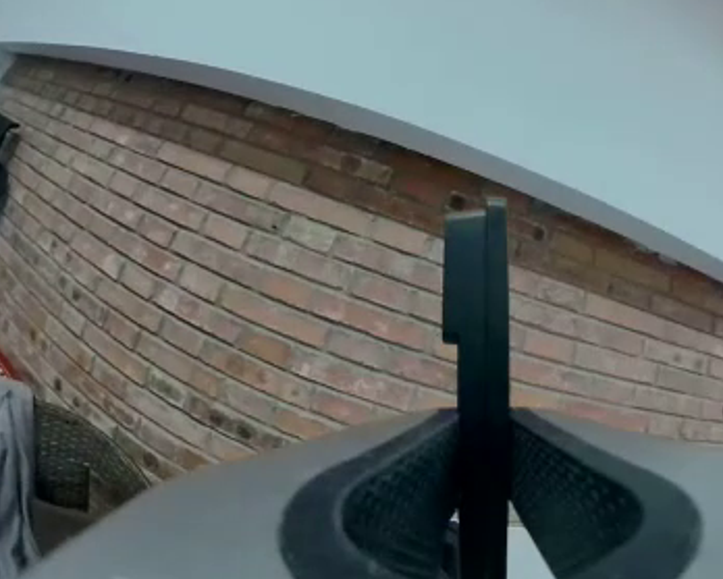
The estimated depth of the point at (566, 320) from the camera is 557 millimetres.
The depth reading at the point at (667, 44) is 436 millimetres.
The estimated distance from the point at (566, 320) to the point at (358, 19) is 804 millimetres.
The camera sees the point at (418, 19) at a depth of 539 millimetres.
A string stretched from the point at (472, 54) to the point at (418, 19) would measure 157 millimetres.
